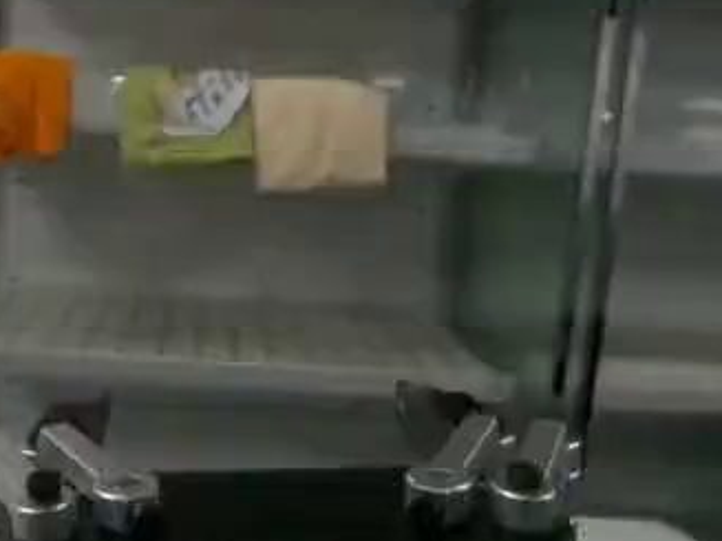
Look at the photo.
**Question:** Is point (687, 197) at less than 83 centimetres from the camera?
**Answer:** no

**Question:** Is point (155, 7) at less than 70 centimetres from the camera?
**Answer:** no

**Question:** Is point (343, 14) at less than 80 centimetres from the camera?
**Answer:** no

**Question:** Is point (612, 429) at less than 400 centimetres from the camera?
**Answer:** yes

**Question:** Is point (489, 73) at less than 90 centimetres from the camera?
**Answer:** no

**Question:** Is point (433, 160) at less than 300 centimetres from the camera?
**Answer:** yes

